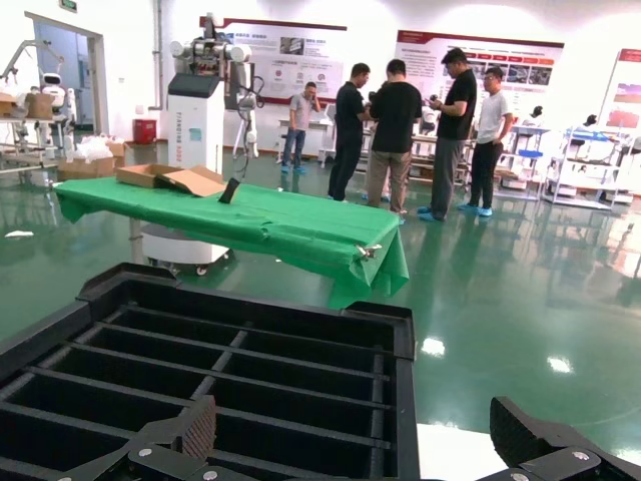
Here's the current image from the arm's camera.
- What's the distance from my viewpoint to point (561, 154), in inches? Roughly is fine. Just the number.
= 217
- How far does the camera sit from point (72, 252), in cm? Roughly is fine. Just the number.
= 269
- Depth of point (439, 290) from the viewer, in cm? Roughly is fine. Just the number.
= 268
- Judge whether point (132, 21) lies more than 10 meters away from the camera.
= no
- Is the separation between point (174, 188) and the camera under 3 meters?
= yes
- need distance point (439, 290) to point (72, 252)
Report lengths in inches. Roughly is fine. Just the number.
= 100
